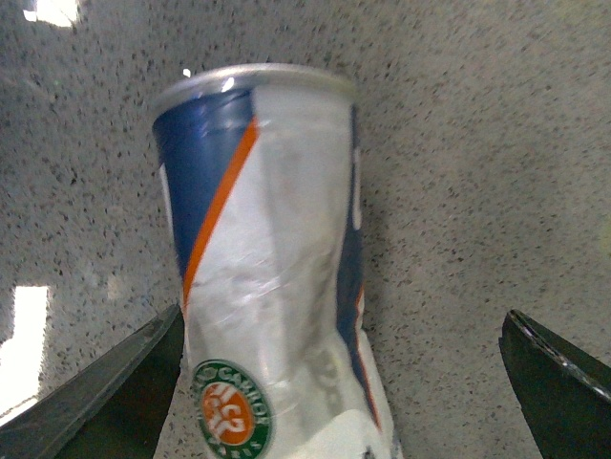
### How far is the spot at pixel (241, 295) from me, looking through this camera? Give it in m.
0.096 m.

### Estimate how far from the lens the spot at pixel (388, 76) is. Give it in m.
0.201 m.

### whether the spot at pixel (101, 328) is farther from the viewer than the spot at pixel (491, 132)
No.

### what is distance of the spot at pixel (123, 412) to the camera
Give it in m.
0.073 m.

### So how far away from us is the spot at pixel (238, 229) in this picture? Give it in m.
0.095 m.

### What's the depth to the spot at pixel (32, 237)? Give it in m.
0.164 m.

